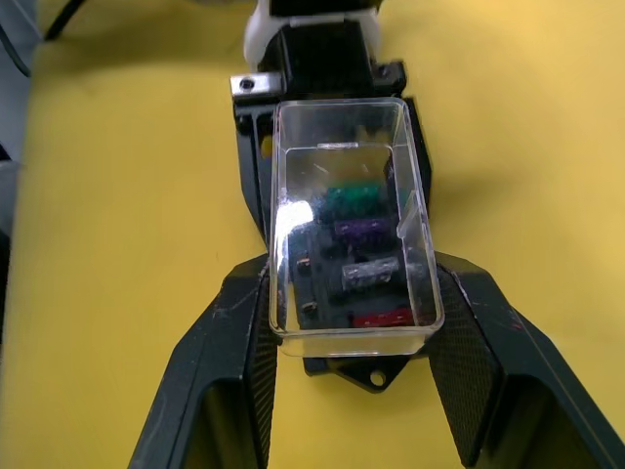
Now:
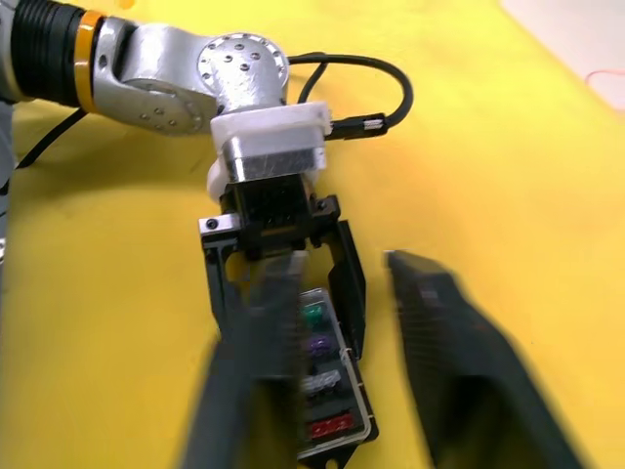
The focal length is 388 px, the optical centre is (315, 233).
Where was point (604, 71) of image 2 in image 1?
out of view
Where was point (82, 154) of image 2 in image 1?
[109, 29]
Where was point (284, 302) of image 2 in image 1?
on the gripper
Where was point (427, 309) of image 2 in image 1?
on the gripper
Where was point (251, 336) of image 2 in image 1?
on the gripper
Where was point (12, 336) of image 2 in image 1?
[27, 216]
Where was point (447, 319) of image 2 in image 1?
on the gripper
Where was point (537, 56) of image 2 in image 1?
out of view
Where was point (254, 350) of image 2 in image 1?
on the gripper
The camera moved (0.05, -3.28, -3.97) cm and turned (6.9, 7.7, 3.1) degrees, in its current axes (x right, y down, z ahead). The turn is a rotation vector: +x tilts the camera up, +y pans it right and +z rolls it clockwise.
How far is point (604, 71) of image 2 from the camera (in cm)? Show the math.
In image 1: out of view, so can't triangulate
Depth ≈ 39.9 cm
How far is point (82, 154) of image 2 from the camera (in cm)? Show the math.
In image 1: (109, 29)
Lens distortion: small
Corrected for the turn = (109, 29) rotated by (-6.9, -7.7, -3.1) degrees = (40, 84)
Parallax in y = 84 − 154 = -70 px
Pixels from centre = 84 − 233 = -149 px
Depth = (focal length × move down − pixels from centre × move ahead) ÷ parallax = (388 × (-3.28) − (-149) × (-3.97)) ÷ (-70) = (-1272.64 − 591.53) ÷ (-70) = -1864.17 ÷ (-70) = 26.6 cm
